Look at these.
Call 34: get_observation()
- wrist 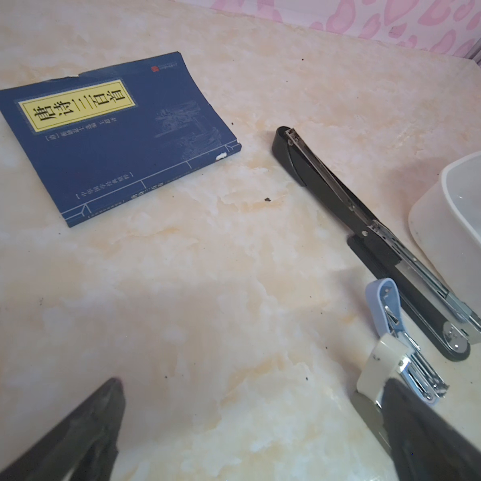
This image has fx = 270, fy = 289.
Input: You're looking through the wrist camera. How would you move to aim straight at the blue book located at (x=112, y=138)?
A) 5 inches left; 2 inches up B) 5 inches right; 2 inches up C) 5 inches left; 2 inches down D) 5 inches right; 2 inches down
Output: A
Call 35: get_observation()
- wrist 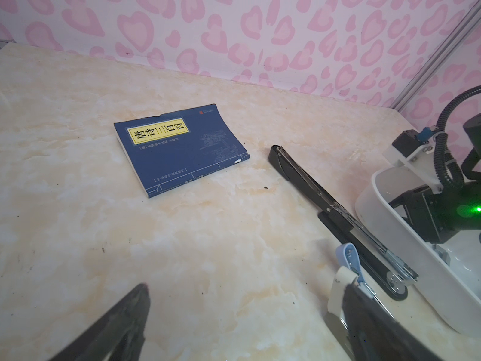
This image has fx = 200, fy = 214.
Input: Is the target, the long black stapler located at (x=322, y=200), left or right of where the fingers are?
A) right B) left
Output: A
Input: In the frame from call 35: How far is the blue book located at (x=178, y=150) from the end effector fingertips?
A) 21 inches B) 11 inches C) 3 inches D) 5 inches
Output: B
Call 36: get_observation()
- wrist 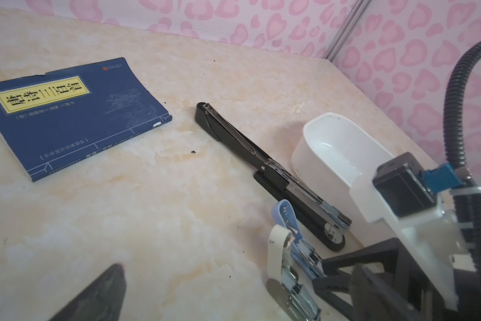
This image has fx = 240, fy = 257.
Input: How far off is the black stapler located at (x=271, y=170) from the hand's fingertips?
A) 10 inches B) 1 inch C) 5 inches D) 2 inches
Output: A
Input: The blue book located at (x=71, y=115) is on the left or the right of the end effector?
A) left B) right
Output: A
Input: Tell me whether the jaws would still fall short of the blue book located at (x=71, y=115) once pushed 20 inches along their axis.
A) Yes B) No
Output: B
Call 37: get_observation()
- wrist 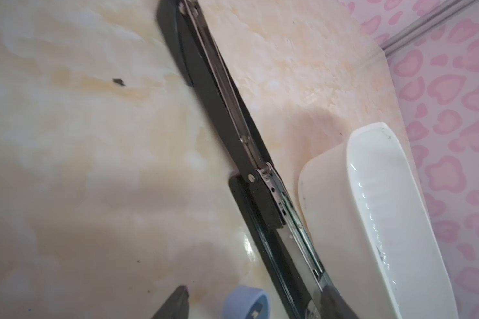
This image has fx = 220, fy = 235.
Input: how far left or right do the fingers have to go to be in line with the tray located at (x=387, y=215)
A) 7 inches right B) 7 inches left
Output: A
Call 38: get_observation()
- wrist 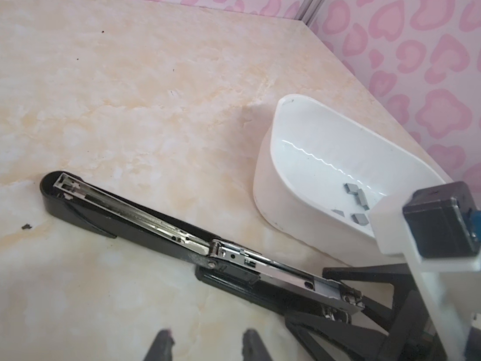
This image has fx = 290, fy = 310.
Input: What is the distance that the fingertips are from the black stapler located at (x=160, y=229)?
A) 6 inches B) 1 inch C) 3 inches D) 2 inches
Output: A
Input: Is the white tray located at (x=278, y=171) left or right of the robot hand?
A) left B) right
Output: B
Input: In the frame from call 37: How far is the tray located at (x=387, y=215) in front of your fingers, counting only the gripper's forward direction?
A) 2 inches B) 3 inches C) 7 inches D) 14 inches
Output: C
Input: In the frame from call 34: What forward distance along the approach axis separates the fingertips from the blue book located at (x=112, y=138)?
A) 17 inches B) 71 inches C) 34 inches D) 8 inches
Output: D
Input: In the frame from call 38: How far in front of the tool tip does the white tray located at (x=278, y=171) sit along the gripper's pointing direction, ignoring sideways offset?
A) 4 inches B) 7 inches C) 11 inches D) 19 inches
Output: B
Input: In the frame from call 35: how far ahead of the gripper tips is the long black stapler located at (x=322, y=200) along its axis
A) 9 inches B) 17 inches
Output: A
